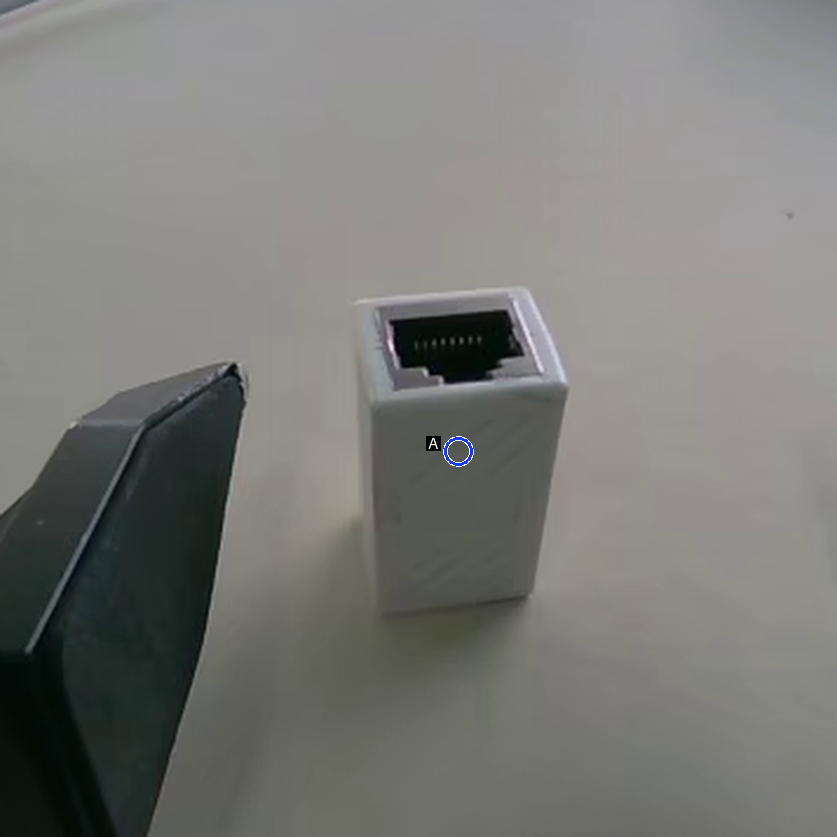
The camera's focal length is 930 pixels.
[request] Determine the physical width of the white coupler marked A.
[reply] Approx. 2.2 centimetres
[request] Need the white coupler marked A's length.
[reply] Approx. 4.0 centimetres
